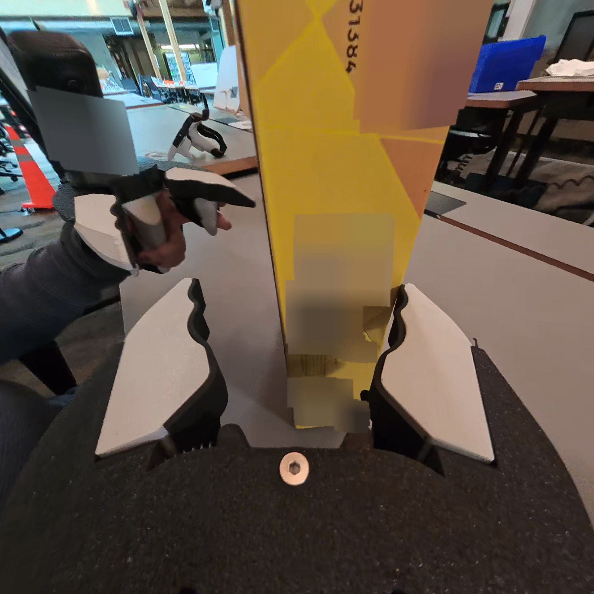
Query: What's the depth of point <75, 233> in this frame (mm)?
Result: 254 millimetres
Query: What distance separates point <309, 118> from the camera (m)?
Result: 0.071 metres
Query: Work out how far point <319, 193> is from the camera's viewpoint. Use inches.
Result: 3.3 inches
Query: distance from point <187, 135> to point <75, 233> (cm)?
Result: 63.8 centimetres
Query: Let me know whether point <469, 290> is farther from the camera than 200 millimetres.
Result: Yes
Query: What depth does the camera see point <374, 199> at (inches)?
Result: 3.4 inches
